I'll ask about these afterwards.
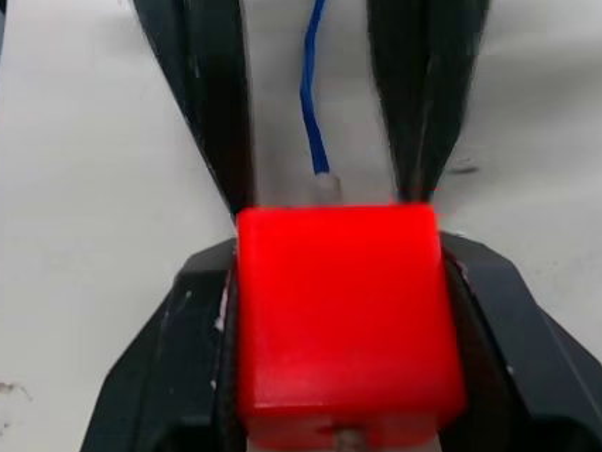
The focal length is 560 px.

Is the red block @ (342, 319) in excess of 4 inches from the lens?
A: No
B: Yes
A: No
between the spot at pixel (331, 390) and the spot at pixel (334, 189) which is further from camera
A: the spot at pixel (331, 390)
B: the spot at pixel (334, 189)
B: the spot at pixel (334, 189)
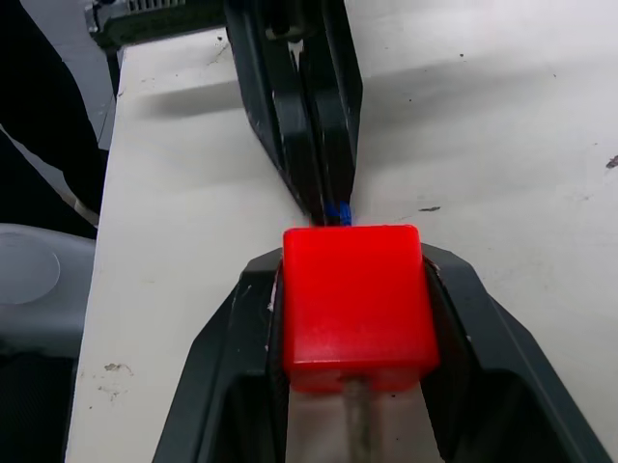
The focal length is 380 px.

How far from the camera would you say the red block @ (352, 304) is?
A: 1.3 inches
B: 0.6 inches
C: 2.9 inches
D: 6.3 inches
C: 2.9 inches
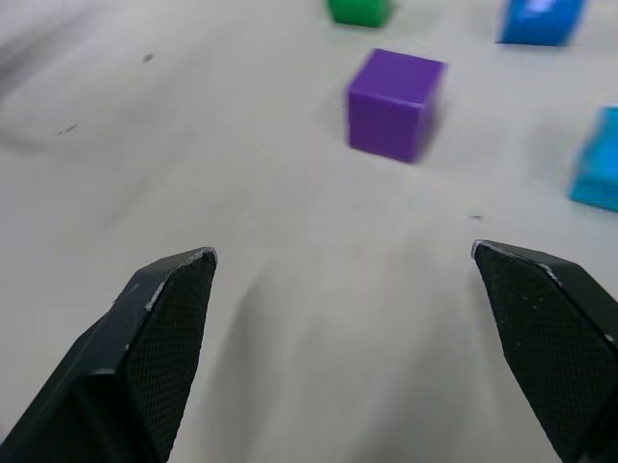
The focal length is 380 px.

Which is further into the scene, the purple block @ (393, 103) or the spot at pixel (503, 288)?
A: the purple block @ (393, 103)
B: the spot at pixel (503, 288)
A: the purple block @ (393, 103)
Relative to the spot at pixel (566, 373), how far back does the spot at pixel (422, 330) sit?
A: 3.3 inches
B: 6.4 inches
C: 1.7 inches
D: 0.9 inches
C: 1.7 inches
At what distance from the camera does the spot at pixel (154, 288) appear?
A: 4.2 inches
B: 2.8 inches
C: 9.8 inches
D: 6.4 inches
B: 2.8 inches
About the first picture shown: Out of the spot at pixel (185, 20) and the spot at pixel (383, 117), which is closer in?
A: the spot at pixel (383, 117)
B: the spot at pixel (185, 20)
B: the spot at pixel (185, 20)
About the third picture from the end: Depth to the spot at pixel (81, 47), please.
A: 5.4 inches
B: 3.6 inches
A: 5.4 inches
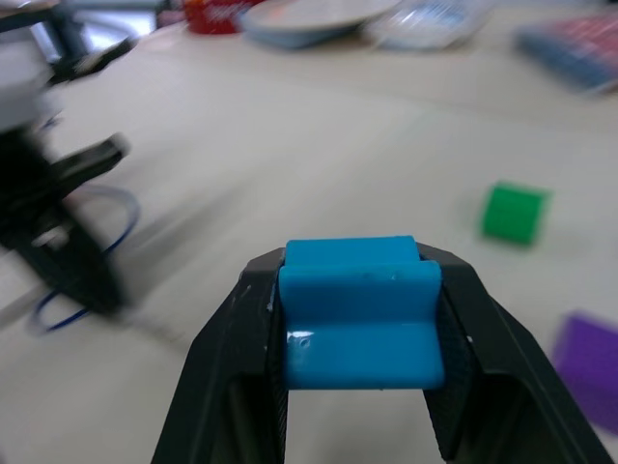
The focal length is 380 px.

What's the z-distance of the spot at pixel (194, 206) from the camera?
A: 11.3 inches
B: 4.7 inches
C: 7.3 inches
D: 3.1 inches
A: 11.3 inches
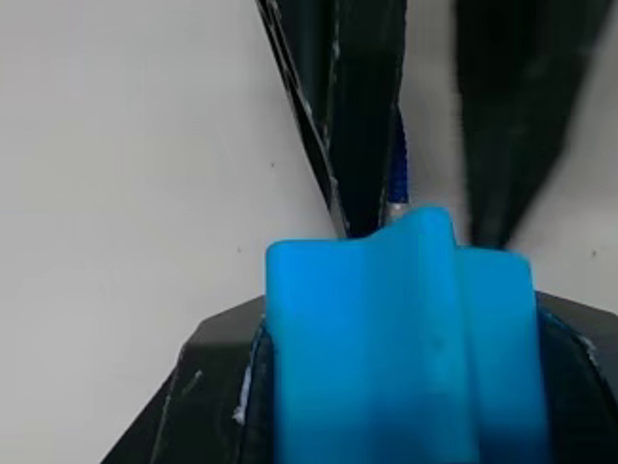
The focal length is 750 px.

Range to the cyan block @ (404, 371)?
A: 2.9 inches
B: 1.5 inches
A: 2.9 inches
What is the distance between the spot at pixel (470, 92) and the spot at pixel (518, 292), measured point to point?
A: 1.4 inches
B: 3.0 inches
A: 1.4 inches
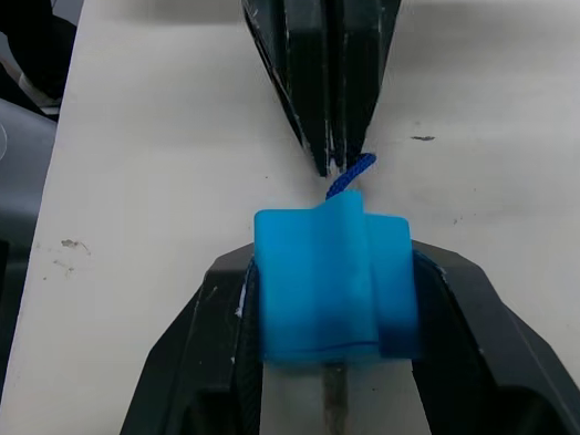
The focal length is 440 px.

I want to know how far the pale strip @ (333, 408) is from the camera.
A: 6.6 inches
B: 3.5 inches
B: 3.5 inches
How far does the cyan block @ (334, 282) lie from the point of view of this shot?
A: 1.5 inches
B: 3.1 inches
B: 3.1 inches
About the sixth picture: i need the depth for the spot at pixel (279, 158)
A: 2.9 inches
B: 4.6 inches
B: 4.6 inches
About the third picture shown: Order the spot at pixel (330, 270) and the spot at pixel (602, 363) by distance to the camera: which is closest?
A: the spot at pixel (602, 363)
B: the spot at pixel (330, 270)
A: the spot at pixel (602, 363)
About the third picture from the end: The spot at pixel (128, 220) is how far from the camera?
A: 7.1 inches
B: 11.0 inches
B: 11.0 inches
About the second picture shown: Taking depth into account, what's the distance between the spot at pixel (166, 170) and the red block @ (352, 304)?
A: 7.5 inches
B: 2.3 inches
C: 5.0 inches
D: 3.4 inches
D: 3.4 inches
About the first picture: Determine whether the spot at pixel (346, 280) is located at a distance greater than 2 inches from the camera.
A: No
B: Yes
B: Yes
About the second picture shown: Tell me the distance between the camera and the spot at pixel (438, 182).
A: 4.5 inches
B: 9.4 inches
A: 4.5 inches
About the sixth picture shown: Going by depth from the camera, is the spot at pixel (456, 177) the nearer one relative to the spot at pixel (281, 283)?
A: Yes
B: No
B: No
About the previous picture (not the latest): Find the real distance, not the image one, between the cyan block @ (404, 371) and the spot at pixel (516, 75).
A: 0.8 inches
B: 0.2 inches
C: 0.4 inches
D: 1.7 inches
D: 1.7 inches
